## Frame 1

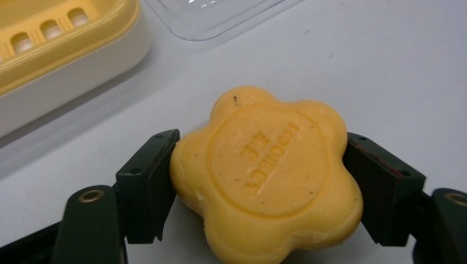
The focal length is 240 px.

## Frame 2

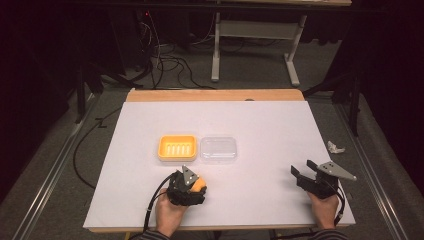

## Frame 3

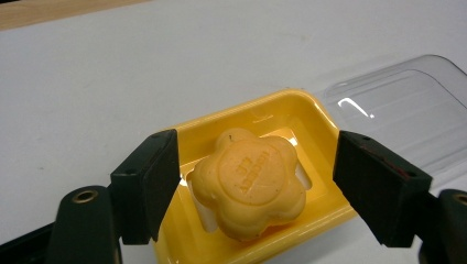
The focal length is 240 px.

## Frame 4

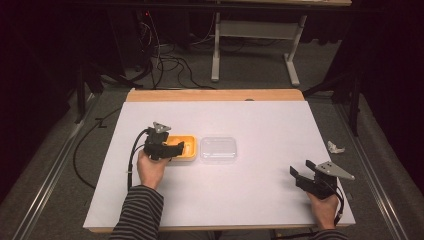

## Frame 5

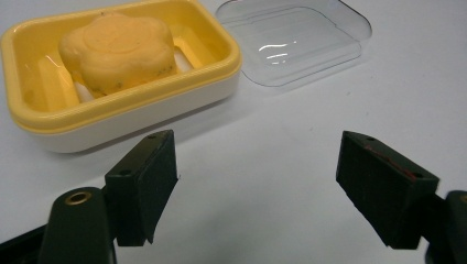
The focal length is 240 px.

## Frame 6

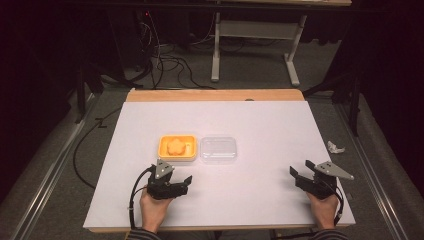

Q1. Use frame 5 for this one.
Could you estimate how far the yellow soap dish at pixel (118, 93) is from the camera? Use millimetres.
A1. 123

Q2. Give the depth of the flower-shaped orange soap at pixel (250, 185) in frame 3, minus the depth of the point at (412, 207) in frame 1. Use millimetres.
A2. 60

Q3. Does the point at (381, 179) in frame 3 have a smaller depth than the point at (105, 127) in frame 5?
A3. Yes

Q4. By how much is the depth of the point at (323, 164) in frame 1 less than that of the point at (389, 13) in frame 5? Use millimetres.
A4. 212

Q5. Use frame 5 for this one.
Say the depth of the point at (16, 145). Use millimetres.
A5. 140

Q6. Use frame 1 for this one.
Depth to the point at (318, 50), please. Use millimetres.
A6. 139

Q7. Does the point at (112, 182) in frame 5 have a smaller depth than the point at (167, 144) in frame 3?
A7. Yes

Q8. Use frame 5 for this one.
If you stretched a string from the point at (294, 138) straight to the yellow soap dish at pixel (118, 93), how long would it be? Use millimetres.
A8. 111

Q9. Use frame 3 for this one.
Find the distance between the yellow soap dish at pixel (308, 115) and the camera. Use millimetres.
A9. 172

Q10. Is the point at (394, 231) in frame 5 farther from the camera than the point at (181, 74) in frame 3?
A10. No

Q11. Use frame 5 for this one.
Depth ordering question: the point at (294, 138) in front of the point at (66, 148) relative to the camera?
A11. No

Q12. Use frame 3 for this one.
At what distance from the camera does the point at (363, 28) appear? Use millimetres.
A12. 264

